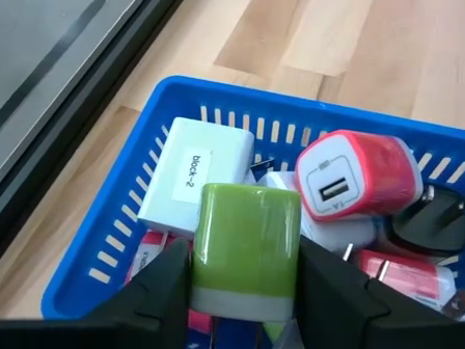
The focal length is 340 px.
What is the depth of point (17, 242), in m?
0.18
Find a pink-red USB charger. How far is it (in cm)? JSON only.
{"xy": [356, 179], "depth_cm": 11.1}
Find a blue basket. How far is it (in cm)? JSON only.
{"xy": [126, 244], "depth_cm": 13.9}
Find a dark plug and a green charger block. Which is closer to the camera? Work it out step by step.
Dark plug: at (433, 217), depth ≈ 12.9 cm
Green charger block: at (246, 249), depth ≈ 8.2 cm
Comparison: 8.2 < 12.9
Answer: green charger block
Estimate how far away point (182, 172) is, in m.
0.13
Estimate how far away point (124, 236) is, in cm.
13.8
